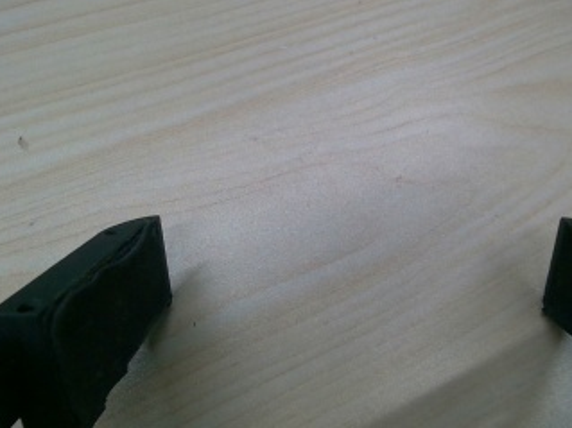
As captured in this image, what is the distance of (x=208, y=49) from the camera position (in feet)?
0.449

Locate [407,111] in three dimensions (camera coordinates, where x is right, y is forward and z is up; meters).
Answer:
(0.038, 0.119, 0.032)

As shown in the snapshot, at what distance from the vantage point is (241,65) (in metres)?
0.132

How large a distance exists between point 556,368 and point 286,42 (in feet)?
0.412

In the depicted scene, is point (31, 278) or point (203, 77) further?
point (203, 77)

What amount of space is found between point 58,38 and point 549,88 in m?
0.171

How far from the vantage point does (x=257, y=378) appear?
0.090 metres

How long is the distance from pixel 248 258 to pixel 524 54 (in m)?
0.116

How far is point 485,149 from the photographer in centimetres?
11.1

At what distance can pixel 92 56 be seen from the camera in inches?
5.50

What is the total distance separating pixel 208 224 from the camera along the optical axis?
0.108 metres

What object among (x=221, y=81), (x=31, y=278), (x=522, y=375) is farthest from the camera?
(x=221, y=81)

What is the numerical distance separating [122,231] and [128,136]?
0.175 feet

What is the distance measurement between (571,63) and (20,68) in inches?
7.38

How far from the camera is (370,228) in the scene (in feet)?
0.339

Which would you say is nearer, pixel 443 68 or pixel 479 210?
pixel 479 210

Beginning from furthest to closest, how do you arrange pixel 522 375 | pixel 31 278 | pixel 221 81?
pixel 221 81
pixel 31 278
pixel 522 375

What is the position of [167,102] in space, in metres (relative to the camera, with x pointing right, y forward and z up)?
(-0.038, 0.128, 0.036)

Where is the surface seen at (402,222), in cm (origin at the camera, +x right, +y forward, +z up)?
(3.2, 10.3, -0.2)

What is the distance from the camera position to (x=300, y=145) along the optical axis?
4.58 inches

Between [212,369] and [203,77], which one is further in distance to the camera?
[203,77]

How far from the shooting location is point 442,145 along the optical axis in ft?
0.369

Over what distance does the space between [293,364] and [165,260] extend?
0.123 ft
